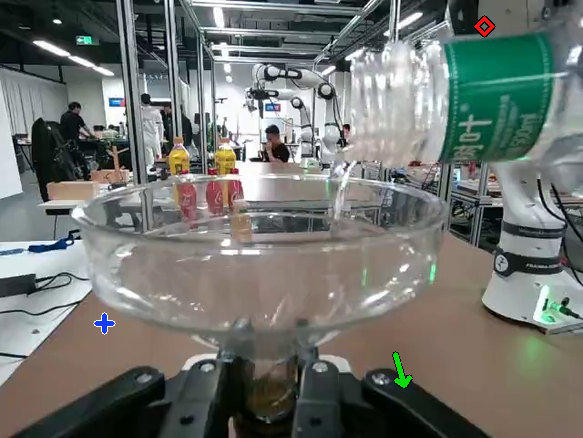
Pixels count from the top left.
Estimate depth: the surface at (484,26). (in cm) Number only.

30.0

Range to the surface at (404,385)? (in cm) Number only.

9.9

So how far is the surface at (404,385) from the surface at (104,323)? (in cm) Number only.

77.9

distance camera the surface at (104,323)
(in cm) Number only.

73.2

